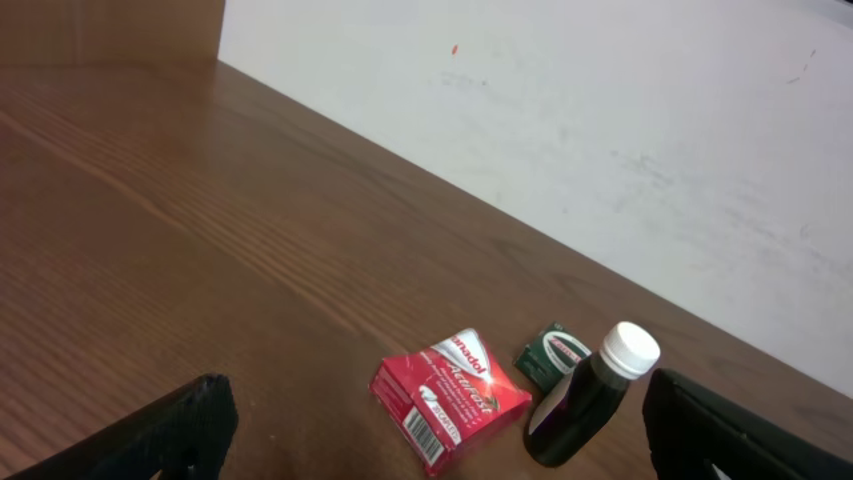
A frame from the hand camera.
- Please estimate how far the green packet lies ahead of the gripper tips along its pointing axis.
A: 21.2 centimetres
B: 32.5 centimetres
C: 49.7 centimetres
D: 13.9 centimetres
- A
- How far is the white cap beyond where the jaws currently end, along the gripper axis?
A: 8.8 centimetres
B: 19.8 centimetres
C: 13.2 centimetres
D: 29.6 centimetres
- C
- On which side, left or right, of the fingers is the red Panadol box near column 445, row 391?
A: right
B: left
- A
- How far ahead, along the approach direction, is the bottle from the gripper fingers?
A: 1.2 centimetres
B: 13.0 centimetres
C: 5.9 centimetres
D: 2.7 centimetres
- B
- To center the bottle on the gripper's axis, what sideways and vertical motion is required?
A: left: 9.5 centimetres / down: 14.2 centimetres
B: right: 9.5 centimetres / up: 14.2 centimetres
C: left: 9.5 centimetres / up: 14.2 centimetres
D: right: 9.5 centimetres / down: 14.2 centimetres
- D
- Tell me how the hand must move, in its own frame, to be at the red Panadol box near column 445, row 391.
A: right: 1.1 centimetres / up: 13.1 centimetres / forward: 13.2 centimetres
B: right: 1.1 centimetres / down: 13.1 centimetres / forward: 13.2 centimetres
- B
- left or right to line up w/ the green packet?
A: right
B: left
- A
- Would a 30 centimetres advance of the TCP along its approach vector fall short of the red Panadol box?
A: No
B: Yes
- A
